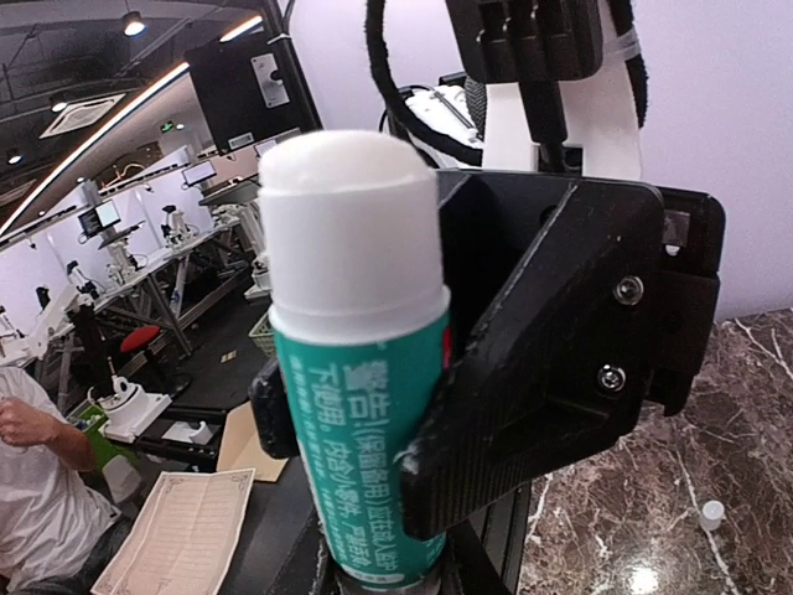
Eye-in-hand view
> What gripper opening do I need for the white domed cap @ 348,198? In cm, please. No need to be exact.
I'd estimate 2 cm.
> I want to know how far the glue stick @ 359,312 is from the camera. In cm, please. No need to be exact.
Maybe 5 cm.
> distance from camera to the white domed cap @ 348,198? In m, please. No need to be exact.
Roughly 0.04 m.
